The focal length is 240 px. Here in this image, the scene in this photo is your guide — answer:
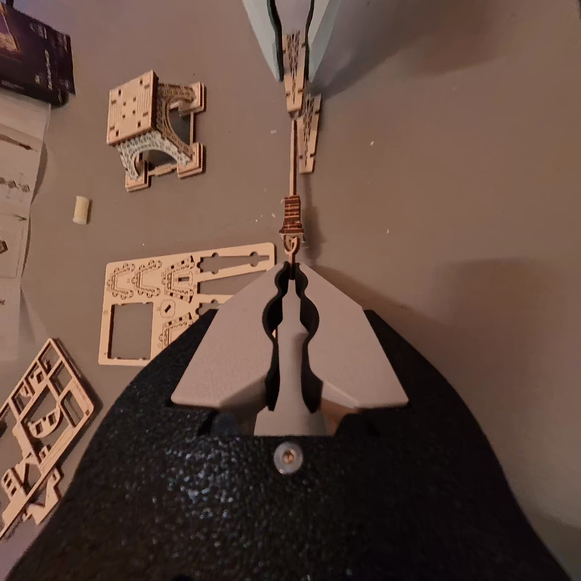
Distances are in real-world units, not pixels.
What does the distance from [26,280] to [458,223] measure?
1.315 ft

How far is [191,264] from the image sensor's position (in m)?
0.197

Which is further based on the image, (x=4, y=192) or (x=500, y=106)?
(x=4, y=192)

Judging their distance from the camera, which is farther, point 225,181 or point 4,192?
point 4,192

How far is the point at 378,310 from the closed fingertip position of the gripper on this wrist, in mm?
62

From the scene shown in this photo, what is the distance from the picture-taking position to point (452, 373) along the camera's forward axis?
13.7 cm

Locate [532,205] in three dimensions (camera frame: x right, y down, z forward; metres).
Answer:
(0.135, -0.047, 0.136)

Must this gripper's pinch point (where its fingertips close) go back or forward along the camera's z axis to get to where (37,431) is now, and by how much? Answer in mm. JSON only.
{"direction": "forward", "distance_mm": 72}

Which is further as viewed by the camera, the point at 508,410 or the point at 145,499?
the point at 508,410

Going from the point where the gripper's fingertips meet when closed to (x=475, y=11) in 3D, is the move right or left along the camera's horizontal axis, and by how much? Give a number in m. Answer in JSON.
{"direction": "right", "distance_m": 0.119}

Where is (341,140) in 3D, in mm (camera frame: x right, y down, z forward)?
(37, -107, 174)

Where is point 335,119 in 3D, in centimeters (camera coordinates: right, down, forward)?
(3.3, -12.5, 17.7)

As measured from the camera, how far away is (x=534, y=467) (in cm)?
12.2

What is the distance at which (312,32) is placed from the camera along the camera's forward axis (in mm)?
138

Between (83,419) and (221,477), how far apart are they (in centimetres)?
23.5

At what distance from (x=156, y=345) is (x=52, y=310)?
0.139 meters

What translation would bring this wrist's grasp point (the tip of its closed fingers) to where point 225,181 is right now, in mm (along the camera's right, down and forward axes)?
(-53, -75, 48)

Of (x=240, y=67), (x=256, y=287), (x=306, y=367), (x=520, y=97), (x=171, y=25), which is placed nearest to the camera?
(x=306, y=367)

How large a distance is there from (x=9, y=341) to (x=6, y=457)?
11.3cm

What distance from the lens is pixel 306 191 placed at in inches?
7.00

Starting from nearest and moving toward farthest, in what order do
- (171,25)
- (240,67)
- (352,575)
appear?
(352,575), (240,67), (171,25)

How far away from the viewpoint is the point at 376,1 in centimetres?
17.8

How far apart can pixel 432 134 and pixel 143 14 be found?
326 millimetres

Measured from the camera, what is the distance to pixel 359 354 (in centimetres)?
7.8

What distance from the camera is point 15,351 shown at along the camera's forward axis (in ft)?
0.748

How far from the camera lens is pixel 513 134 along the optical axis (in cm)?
14.2

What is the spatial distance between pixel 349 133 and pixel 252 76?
0.347ft
